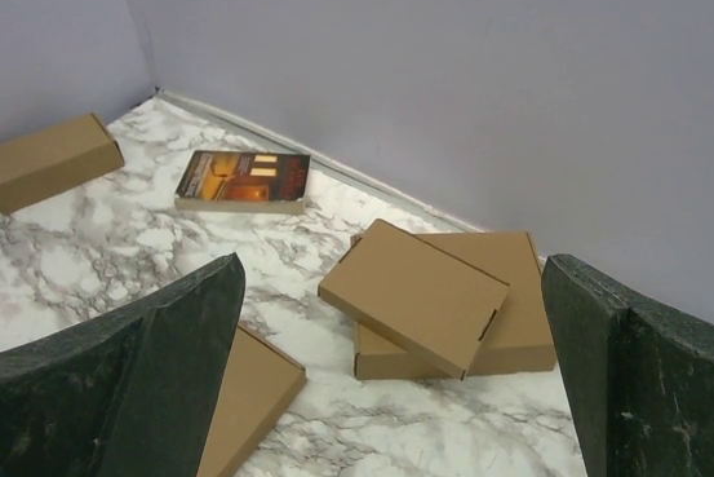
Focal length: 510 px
Suppose the picture is shown in a mirror. Does the book then appear on the left? Answer: no
Sorting the image centre and the book by x ascending, which comes first, the object or the centre? Answer: the object
